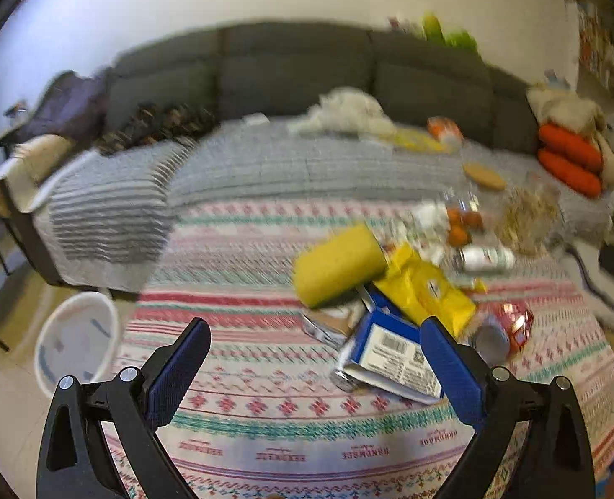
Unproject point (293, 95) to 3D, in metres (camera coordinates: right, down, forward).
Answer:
(-0.048, -0.502, 0.735)

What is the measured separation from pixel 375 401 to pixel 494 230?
318 mm

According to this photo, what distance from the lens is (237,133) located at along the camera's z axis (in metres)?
0.54

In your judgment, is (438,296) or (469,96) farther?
(469,96)

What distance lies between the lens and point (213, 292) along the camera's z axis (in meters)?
0.27

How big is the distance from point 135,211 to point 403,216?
465 millimetres

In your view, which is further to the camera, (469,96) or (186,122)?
(469,96)

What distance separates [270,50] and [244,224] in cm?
71.4

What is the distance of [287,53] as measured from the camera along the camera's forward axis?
26.84 inches

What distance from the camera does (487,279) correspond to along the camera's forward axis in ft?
0.92

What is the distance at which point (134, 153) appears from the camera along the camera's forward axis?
1.570 feet

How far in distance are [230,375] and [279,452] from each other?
79 mm

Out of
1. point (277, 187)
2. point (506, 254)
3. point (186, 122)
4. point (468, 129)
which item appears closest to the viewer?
point (506, 254)

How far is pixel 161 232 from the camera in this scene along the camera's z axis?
0.42 m

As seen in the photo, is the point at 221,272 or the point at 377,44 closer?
the point at 221,272

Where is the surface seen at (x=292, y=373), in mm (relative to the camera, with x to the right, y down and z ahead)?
(-13, 106, 204)

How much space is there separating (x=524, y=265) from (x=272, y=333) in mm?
381

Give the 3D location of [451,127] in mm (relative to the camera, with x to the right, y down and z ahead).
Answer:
(448, -382, 649)

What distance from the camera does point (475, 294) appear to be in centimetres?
26.1

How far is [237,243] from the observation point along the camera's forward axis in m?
0.33

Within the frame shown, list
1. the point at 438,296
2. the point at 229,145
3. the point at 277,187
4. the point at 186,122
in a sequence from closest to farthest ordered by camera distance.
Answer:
the point at 438,296
the point at 277,187
the point at 229,145
the point at 186,122

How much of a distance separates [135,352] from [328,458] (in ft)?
0.67

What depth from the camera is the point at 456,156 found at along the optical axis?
463 millimetres
